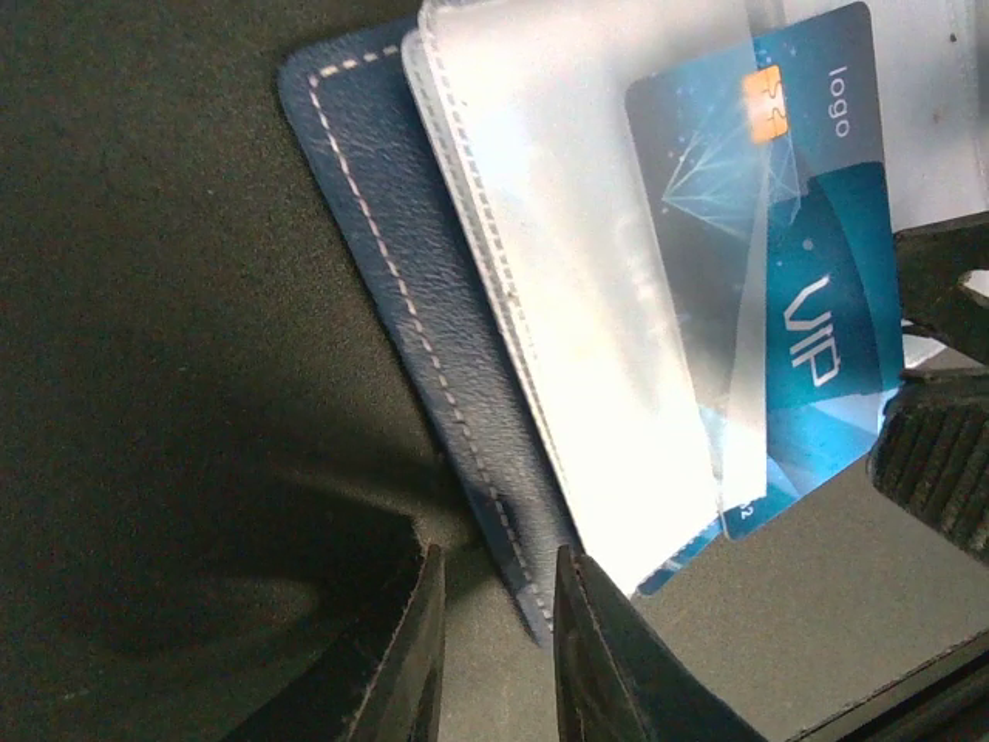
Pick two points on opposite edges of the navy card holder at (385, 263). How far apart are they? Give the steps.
Actual size: about 9.6 cm
Edge pixels: (340, 35), (524, 624)
Size in pixels = sqrt((524 - 340)^2 + (624 - 35)^2) = 617 px
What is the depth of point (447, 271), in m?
0.083
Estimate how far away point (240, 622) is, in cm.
8.5
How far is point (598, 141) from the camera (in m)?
0.085
